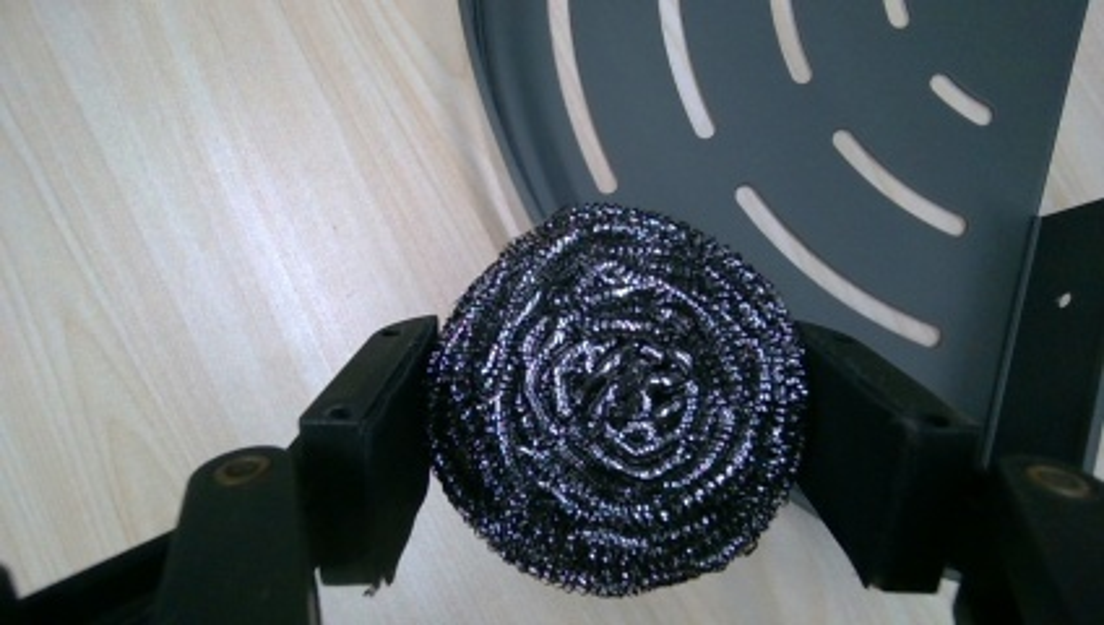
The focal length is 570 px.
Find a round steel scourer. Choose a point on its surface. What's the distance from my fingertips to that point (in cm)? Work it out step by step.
Where the fingertips would meet: at (595, 345), depth ≈ 11.2 cm
Round steel scourer: at (618, 391), depth ≈ 6.7 cm
Forward = object depth - fingertip depth = 6.7 - 11.2 = -4.5 cm
Right of the fingertips ≈ -0.1 cm
Down from the fingertips ≈ 0.3 cm
Straight-line distance = √(forward² + right² + down²) = √((-4.5)² + (-0.1)² + 0.3²) = 4.5 cm
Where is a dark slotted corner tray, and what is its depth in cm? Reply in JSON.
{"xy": [998, 45], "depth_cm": 20.0}
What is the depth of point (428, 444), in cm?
7.7
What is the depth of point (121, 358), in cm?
20.2
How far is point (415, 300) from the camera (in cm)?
20.1
